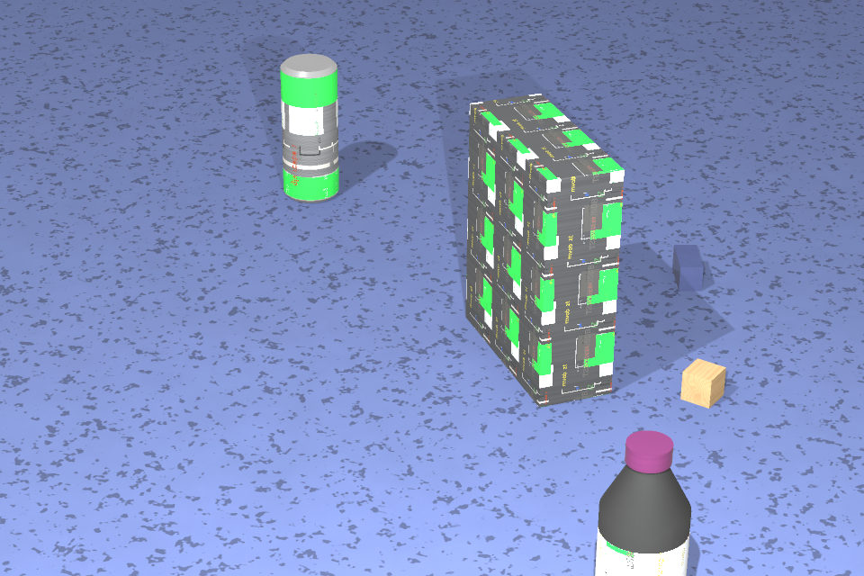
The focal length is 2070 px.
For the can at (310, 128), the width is 5 cm.
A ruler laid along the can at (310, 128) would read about 14 cm.
